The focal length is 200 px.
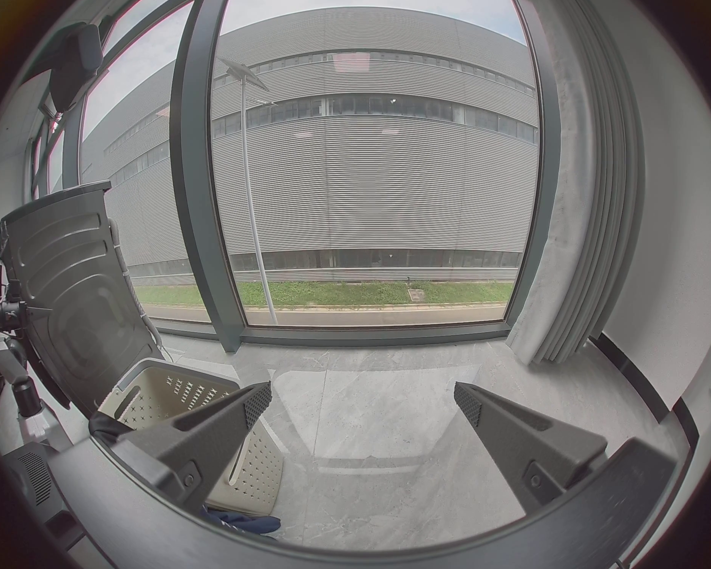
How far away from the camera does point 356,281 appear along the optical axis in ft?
2.833

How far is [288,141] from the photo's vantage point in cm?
61.1

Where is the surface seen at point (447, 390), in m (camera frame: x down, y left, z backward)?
(0.408, -0.353, -0.663)

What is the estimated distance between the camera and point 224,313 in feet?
2.599

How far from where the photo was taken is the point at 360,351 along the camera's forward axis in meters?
0.884

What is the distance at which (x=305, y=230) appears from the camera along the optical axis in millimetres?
766

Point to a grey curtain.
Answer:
(576, 223)

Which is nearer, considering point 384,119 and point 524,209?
point 384,119

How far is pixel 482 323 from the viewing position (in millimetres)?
949

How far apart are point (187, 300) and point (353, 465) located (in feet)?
3.730

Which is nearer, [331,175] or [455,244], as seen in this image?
[331,175]

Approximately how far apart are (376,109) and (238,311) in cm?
106.5

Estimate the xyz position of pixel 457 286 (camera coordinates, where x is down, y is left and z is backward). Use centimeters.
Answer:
(1.1, -48.2, -87.4)

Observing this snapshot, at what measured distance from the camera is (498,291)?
0.885 m

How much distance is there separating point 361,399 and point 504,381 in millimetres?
602

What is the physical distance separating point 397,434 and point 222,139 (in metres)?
1.256

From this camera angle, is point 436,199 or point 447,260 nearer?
point 436,199

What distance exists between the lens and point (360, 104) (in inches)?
21.74
